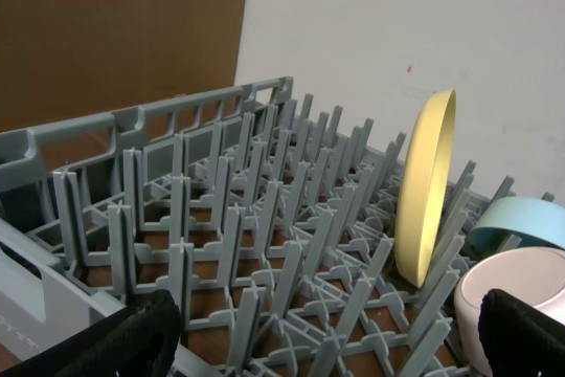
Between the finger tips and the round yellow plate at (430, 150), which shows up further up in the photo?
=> the round yellow plate at (430, 150)
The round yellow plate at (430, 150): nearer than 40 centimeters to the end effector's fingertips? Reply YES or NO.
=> YES
